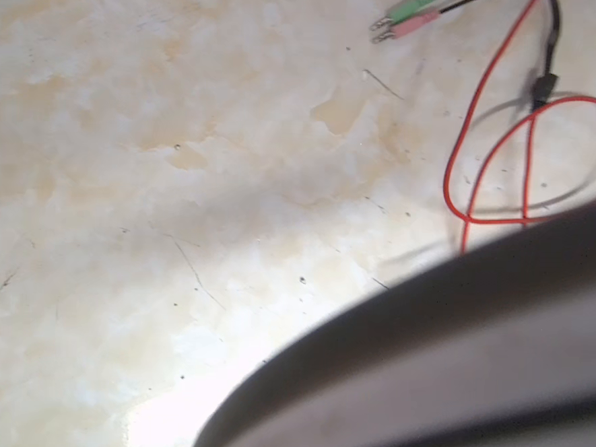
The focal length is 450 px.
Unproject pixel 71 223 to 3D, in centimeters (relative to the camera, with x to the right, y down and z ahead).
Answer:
(-15.6, 0.0, 28.6)

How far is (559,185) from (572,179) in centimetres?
1.0

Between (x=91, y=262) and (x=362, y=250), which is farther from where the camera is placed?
(x=362, y=250)

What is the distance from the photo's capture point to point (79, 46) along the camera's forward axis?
287 mm

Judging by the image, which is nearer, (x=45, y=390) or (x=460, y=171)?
(x=45, y=390)

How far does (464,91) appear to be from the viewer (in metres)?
0.365

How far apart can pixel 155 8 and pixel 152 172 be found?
4.19 inches

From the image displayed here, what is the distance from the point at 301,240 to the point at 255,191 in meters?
0.047

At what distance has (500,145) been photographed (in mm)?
373

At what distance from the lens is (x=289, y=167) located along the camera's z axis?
0.329 metres

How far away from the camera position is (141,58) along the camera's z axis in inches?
11.76

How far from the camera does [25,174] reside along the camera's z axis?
0.908 ft

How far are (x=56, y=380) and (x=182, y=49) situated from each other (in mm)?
232

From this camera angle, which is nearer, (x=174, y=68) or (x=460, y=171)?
(x=174, y=68)

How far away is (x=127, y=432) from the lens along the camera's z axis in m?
0.297

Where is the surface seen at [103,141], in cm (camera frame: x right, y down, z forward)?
(-13.5, -5.4, 29.2)

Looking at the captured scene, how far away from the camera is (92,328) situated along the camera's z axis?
290 mm

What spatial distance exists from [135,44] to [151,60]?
0.015 metres

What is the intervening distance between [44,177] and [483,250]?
0.941 feet

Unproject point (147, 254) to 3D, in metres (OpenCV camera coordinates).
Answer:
(-0.106, 0.020, 0.300)

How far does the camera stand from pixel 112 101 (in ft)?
0.962
